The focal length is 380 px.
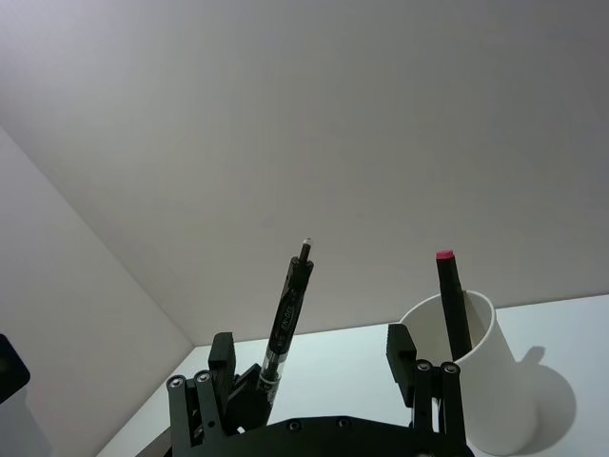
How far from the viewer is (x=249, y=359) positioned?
70.0 centimetres

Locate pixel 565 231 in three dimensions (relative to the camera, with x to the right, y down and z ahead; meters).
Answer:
(0.247, 0.003, 0.348)

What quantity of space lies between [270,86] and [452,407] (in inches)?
14.28

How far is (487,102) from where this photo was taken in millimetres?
317

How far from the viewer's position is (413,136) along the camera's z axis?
1.204 feet

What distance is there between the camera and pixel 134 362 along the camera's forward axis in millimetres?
814

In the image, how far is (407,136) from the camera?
0.37m

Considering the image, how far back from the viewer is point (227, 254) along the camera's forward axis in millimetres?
642

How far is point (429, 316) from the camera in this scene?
0.33 metres

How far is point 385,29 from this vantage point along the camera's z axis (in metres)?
0.32

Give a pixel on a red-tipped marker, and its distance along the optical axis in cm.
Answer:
[453, 305], 30.4 cm

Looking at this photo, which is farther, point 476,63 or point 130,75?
point 130,75

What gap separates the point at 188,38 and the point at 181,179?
0.22 m

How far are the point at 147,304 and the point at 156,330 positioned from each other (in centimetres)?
6.5

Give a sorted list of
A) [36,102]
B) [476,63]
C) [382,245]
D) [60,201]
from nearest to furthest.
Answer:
1. [476,63]
2. [382,245]
3. [36,102]
4. [60,201]

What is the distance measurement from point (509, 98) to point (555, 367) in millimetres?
240

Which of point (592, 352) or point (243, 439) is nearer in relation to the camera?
point (243, 439)

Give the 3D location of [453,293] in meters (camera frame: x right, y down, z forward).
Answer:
(0.123, 0.053, 0.304)
